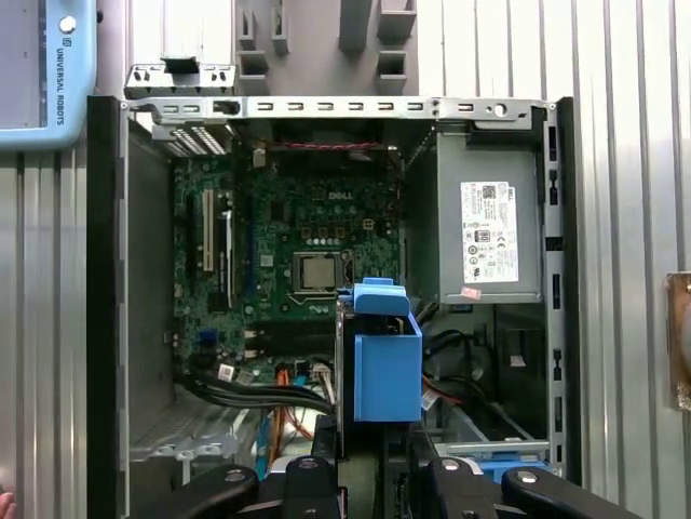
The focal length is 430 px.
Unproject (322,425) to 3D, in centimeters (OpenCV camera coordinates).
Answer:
(-0.8, 5.3, 14.1)

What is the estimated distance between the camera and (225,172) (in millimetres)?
462

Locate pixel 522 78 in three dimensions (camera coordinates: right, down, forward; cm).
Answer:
(20.6, -21.8, 49.6)

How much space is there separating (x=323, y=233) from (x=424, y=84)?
21.1cm

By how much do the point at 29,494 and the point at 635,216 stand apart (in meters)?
0.752

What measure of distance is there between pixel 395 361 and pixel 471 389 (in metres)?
0.375

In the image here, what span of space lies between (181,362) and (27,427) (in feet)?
0.634

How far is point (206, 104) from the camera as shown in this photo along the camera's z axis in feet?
1.011

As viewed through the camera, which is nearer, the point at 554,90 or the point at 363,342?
the point at 363,342

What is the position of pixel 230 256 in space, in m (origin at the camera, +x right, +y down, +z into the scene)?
(-0.105, -0.007, 0.389)

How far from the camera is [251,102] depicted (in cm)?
30.9

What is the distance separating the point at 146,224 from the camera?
39.7 centimetres

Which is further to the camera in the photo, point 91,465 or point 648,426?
point 648,426

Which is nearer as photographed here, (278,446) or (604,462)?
(278,446)

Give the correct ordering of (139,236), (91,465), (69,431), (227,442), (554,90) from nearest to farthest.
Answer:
(91,465), (227,442), (139,236), (69,431), (554,90)

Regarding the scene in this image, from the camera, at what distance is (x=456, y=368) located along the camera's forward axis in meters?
0.476

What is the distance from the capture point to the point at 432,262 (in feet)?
1.144

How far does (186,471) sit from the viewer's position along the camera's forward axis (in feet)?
1.043

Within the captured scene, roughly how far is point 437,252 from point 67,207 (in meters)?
0.410

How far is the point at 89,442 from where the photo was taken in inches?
11.69

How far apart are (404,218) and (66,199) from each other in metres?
0.377

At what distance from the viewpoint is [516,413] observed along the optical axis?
40.2 centimetres

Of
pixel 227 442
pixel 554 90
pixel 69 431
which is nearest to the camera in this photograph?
pixel 227 442
